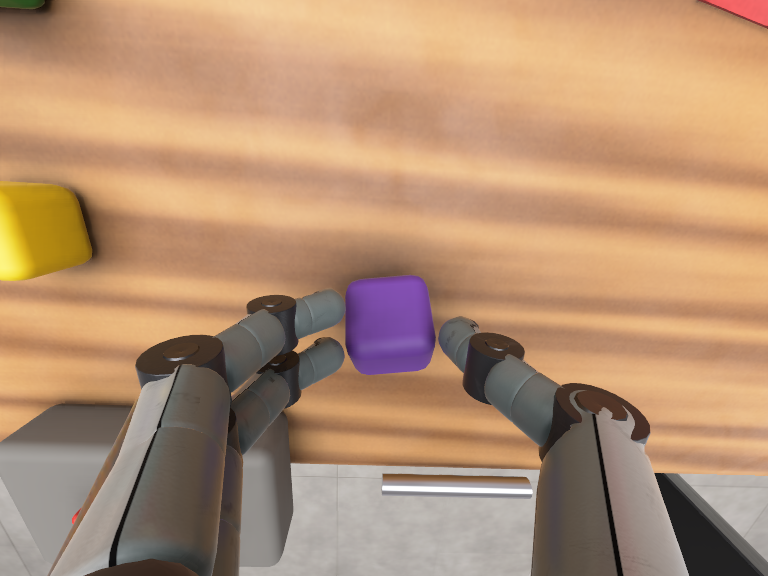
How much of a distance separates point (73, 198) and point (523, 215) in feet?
0.759

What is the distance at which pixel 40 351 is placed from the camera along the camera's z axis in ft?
0.608

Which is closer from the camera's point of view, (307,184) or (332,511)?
(307,184)

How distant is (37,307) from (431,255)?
9.16 inches

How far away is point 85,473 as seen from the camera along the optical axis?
0.167 metres

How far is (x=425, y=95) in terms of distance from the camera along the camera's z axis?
142mm

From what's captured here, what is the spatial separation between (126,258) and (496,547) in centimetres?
195.9

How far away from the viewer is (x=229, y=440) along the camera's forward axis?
3.08 inches

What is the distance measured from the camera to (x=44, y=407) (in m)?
0.200

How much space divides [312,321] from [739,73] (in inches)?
8.96

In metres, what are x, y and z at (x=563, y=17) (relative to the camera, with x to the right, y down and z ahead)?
(0.080, -0.120, 0.133)

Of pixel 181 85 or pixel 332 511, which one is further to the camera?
pixel 332 511

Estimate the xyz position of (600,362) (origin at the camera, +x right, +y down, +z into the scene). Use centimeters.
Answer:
(14.2, 4.9, 19.6)

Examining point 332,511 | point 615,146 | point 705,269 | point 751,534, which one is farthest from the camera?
point 751,534

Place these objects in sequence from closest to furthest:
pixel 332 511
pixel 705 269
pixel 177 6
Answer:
pixel 177 6
pixel 705 269
pixel 332 511

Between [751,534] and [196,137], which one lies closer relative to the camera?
[196,137]

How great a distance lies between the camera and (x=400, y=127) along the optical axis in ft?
0.480

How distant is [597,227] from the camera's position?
16.5 cm

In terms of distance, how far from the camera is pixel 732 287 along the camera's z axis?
179 millimetres

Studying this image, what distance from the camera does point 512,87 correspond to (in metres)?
0.142

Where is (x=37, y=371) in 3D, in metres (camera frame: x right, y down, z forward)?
(-0.221, 0.053, 0.190)

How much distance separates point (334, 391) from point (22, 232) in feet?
0.555

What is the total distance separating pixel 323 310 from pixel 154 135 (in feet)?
0.417
